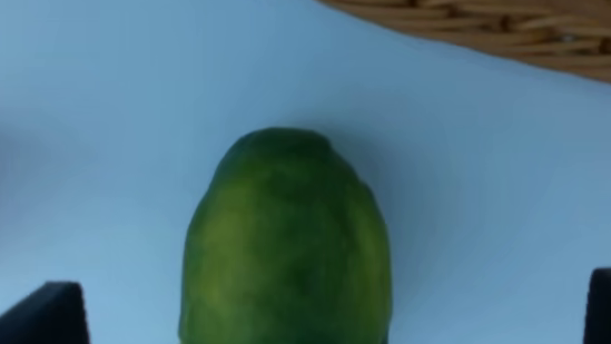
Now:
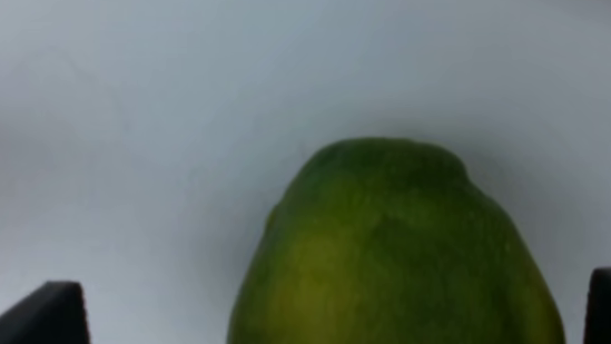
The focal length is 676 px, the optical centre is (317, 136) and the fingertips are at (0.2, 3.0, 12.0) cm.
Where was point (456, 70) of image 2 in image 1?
[337, 86]
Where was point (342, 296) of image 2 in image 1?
[246, 218]
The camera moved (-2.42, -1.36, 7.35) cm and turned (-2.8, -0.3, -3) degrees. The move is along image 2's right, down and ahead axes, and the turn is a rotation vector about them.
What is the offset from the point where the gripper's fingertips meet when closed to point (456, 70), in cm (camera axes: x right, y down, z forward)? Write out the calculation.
In image 1: (337, 86)
Lens distortion: small
Without the rotation = (337, 86) rotated by (2.8, 0.3, 3) degrees = (344, 54)
Disparity in x = 344 - 456 = -112 px
Pixels from centre = 344 - 317 = 27 px
Depth = (focal length · move right - pixels from centre · move ahead) / disparity = (676 · (-2.42) - 27 · 7.35) / (-112) = (-1635.92 - 198.45) / (-112) = -1834.37 / (-112) = 16.4 cm
Right of the camera = (x - centre x) · depth / focal length = (456 - 317) · 16.4 / 676 = 3.4 cm
Down from the camera = (y - centre y) · depth / focal length = (70 - 136) · 16.4 / 676 = -1.6 cm
From the fingertips = (right, down, depth) - fingertips = (3.4, -1.6, 16.4) - (0.2, 3.0, 12.0) = (3.2, -4.6, 4.4) cm
Between the fingers? no
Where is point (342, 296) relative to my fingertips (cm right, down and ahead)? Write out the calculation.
In image 1: (246, 218)
Lens distortion: small
Without the rotation = (246, 218) rotated by (2.8, 0.3, 3) degrees = (247, 181)
Disparity in y = 181 - 296 = -115 px
Pixels from centre = 181 - 136 = 45 px
Depth = (focal length · move down - pixels from centre · move ahead) / disparity = (676 · (-1.36) - 45 · 7.35) / (-115) = (-919.36 - 330.75) / (-115) = -1250.11 / (-115) = 10.9 cm
Right of the camera = (x - centre x) · depth / focal length = (342 - 317) · 10.9 / 676 = 0.4 cm
Down from the camera = (y - centre y) · depth / focal length = (296 - 136) · 10.9 / 676 = 2.6 cm
From the fingertips = (right, down, depth) - fingertips = (0.4, 2.6, 10.9) - (0.2, 3.0, 12.0) = (0.2, -0.4, -1.1) cm
Between the fingers? yes
